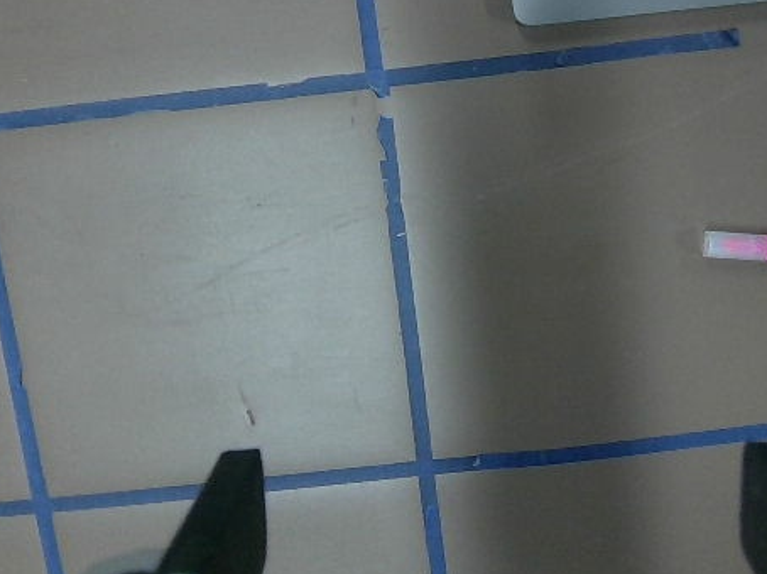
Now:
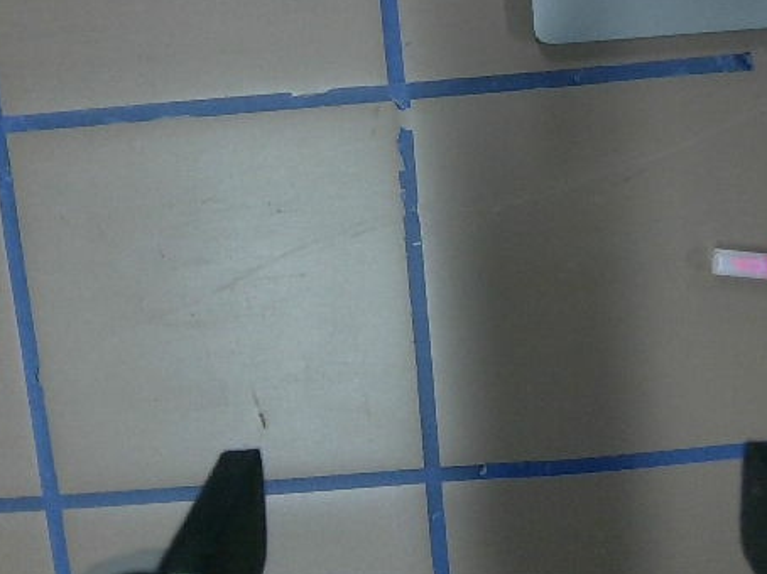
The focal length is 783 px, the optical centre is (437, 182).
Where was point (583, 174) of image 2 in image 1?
[569, 158]
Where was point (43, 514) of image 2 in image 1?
[33, 517]
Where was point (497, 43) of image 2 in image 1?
[477, 26]
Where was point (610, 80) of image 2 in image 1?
[594, 61]
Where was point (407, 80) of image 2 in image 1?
[385, 67]
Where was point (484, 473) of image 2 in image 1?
[477, 464]
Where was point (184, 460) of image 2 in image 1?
[172, 459]
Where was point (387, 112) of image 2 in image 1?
[366, 100]
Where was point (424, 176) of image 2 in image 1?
[407, 165]
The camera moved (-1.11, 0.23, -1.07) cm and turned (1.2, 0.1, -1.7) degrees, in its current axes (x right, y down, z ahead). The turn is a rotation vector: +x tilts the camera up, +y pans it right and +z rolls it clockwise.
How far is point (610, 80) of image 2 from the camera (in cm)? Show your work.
Match in image 1: (594, 61)
Lens distortion: small
With the camera's turn undone = (594, 61) rotated by (-1.2, -0.1, 1.7) degrees = (595, 82)
Parallax in x = 595 - 610 = -15 px
Pixels from centre = 595 - 437 = 158 px
Depth = (focal length * move right - pixels from centre * move ahead) / parallax = (783 * (-1.11) - 158 * (-1.07)) / (-15) = (-869.13 - (-169.06)) / (-15) = -700.07 / (-15) = 46.7 cm
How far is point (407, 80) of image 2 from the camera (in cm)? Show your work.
Match in image 1: (385, 67)
Lens distortion: small
With the camera's turn undone = (385, 67) rotated by (-1.2, -0.1, 1.7) degrees = (387, 82)
Parallax in x = 387 - 407 = -20 px
Pixels from centre = 387 - 437 = -50 px
Depth = (focal length * move right - pixels from centre * move ahead) / parallax = (783 * (-1.11) - (-50) * (-1.07)) / (-20) = (-869.13 - 53.5) / (-20) = -922.63 / (-20) = 46.1 cm
